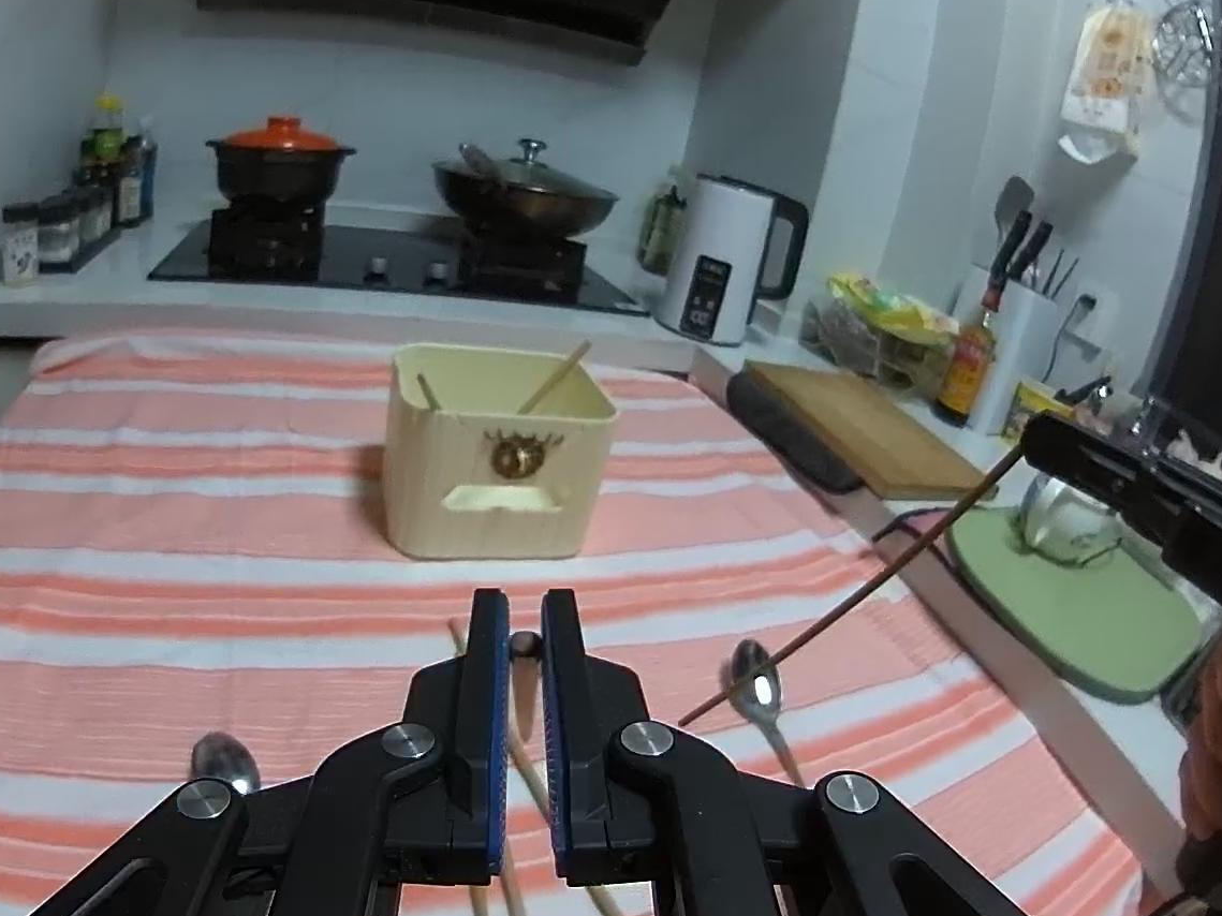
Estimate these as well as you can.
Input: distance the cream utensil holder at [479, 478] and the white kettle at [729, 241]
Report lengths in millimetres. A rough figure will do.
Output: 613 mm
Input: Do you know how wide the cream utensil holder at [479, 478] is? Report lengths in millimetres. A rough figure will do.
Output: 162 mm
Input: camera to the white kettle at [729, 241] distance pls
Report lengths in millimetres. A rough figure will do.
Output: 882 mm
